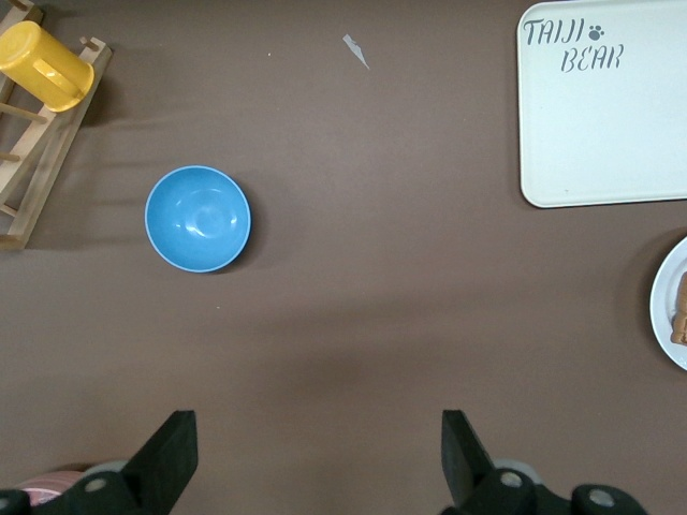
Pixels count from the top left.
Operator: Suppose two copies of the yellow cup slid sideways at the same speed in opposite directions. Which way, left or right, is the one that exits the photo last going?
Robot: right
Operator: Would the yellow cup be on the right or left hand side of a person facing the camera head-on?
Robot: right
